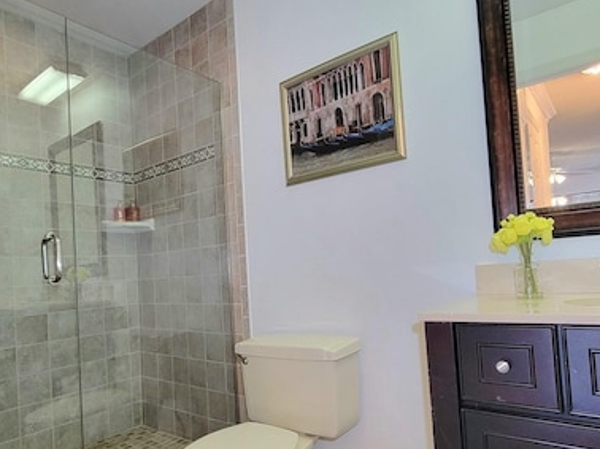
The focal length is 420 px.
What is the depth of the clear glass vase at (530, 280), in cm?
119.7
